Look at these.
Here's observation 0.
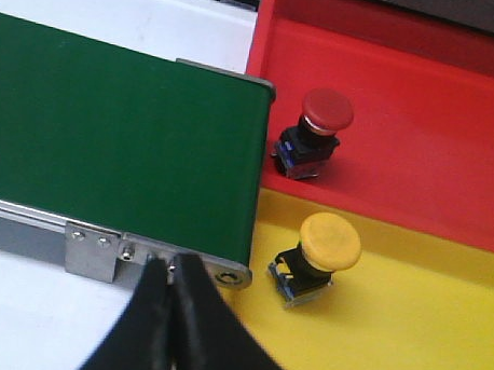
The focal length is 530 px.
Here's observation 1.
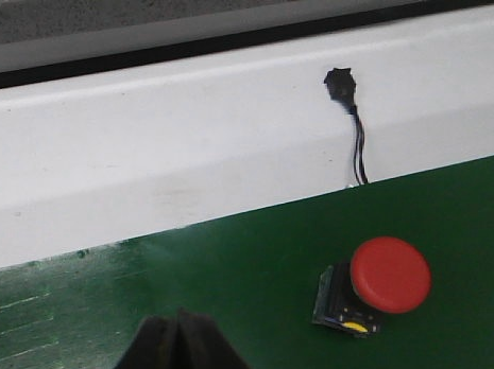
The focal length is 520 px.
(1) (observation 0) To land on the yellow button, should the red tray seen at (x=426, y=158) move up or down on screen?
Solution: down
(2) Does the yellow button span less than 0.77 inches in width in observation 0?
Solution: No
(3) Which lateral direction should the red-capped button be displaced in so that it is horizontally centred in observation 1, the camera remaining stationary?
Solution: left
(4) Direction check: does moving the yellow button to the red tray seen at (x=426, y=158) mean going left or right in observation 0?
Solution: right
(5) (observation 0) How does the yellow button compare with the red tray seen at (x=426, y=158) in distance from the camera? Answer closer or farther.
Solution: closer
